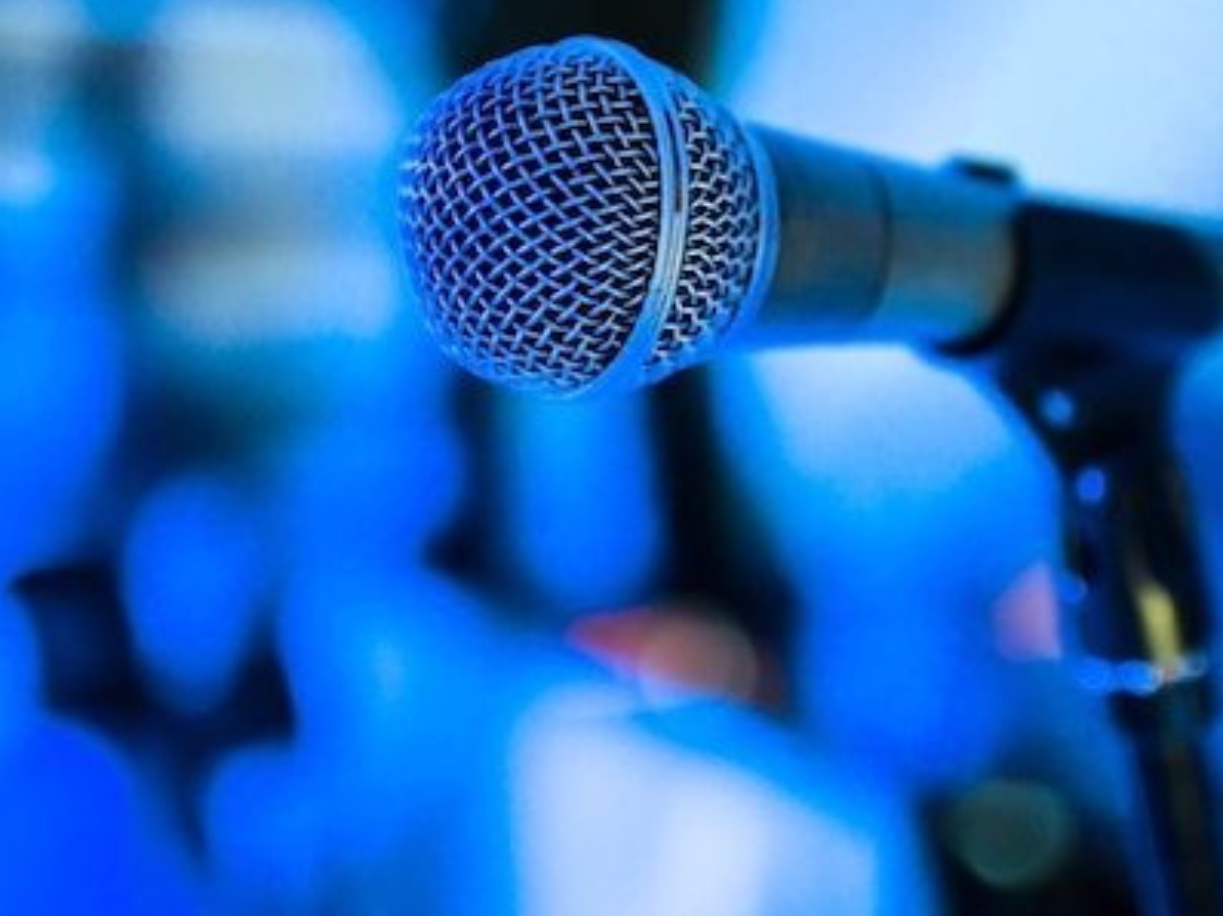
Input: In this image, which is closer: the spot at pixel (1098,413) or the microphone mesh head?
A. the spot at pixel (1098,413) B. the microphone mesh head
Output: B. the microphone mesh head
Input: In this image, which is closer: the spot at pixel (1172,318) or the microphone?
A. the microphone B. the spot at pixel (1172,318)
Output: A. the microphone
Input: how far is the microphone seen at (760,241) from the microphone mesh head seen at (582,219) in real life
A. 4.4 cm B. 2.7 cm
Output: B. 2.7 cm
